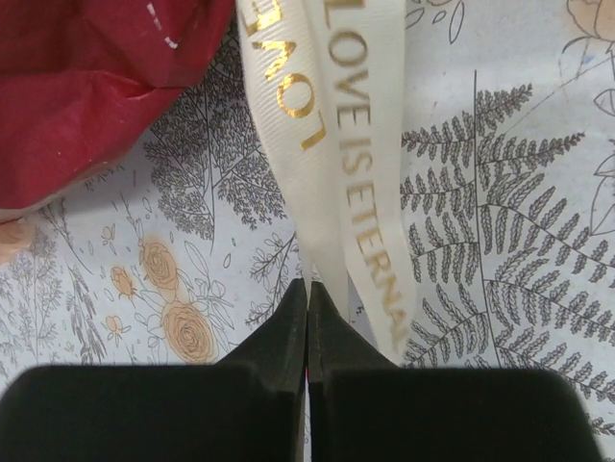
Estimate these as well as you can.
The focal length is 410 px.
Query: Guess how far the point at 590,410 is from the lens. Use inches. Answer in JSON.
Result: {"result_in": 5.1}
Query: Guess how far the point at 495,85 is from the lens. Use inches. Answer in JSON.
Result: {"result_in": 4.7}
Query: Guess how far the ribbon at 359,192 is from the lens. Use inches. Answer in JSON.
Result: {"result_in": 4.8}
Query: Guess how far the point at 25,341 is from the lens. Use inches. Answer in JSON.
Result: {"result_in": 13.5}
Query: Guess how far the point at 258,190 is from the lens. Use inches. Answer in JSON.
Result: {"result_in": 6.9}
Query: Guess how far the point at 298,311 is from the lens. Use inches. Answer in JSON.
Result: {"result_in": 4.4}
